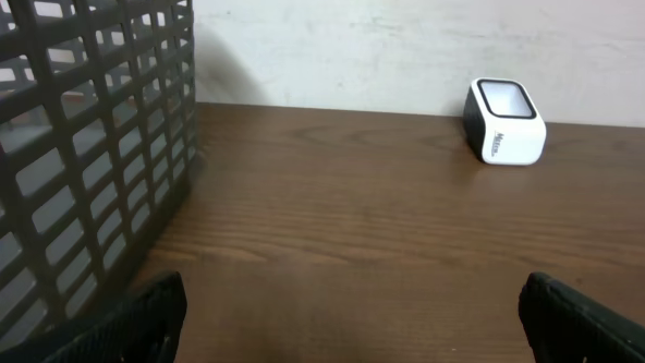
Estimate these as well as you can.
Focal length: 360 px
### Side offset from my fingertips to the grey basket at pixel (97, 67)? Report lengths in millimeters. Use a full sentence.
The side offset from the fingertips to the grey basket at pixel (97, 67) works out to 141 millimeters to the left.

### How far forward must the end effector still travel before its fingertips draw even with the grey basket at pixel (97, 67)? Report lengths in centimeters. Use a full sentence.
To be level with the grey basket at pixel (97, 67), the gripper must still advance 12.9 centimeters.

